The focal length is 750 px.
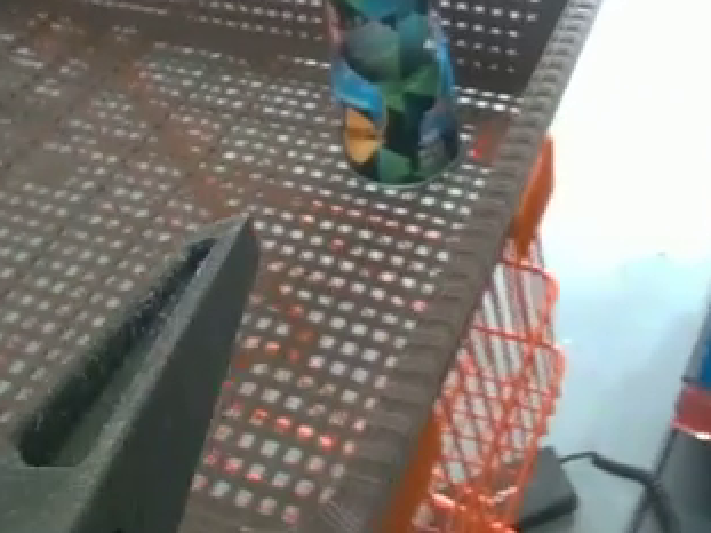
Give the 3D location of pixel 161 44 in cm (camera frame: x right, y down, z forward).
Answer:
(-12.5, -14.6, 52.6)

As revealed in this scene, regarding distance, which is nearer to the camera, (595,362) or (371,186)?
(371,186)

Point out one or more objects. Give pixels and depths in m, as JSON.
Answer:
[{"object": "basket", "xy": [28, 168], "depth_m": 0.463}]

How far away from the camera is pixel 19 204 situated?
44.4cm

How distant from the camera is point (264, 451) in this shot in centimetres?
31.7

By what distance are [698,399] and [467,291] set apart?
424mm

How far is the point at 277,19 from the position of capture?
487 mm

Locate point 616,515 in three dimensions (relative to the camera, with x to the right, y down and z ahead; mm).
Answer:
(368, 354, 1003)

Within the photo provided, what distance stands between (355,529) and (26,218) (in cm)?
30.5

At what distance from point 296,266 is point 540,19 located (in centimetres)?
19.4

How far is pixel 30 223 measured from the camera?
0.43 metres

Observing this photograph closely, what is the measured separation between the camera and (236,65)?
50.2 centimetres

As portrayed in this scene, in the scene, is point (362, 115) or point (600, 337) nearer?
point (362, 115)

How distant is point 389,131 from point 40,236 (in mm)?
195

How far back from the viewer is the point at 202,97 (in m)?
0.48

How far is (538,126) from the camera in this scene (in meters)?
0.32

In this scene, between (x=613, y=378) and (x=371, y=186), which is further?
(x=613, y=378)

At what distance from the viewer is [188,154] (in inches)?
17.77
